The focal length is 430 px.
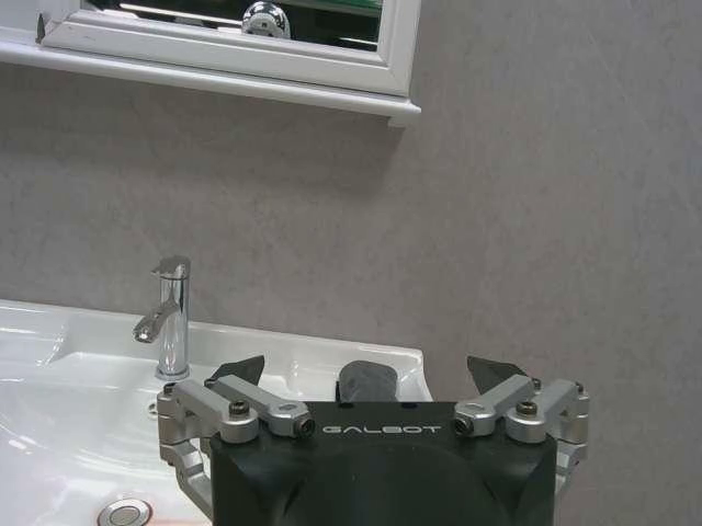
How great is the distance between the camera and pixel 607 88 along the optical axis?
0.663m

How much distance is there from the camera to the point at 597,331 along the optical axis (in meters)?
0.741

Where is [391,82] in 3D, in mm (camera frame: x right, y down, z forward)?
(60, -240, 556)

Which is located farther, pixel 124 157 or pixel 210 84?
pixel 124 157

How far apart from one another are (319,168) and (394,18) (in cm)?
23.8

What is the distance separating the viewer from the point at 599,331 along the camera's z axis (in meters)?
0.741

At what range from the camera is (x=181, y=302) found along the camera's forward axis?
0.636 m

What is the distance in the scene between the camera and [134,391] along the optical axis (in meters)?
0.626

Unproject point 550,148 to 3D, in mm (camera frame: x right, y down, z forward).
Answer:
(330, -189, 681)

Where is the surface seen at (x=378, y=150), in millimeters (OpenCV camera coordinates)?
(54, -184, 680)

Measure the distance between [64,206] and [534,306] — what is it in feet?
2.635

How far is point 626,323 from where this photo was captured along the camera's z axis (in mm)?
737

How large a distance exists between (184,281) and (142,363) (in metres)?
0.178

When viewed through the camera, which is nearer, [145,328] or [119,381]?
[145,328]

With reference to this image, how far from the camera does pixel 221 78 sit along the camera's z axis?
0.550 metres

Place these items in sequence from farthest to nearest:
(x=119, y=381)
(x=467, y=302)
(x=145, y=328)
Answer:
(x=467, y=302) → (x=119, y=381) → (x=145, y=328)

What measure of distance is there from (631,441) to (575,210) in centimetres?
45.1

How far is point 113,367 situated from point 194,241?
0.237 metres

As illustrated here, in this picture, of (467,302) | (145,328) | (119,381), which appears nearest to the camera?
(145,328)

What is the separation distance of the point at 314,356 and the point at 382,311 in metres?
0.138

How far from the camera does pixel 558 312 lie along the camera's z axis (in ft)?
2.411

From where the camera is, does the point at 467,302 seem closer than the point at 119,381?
No

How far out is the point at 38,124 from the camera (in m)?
0.663
